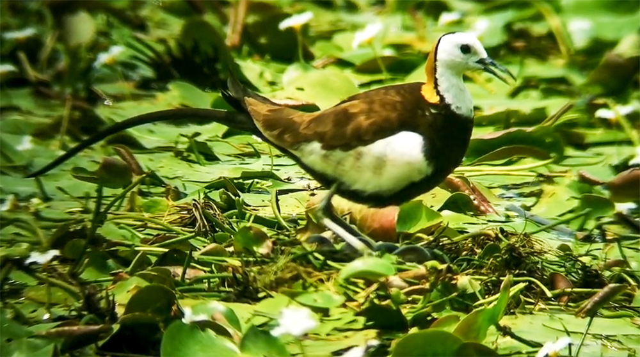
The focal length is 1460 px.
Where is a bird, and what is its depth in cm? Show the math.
Location: (363, 132)
Endpoints: (32, 174), (512, 78)
Apparent span = √((512 - 32)² + (174 - 78)²) = 490 px
Actual span ≈ 48.0 cm
Distance = focal length · actual span / apparent span = 1460 · 48.0 / 490 = 143.0 cm
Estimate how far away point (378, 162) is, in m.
1.411
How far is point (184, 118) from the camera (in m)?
1.509
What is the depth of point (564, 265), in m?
1.447
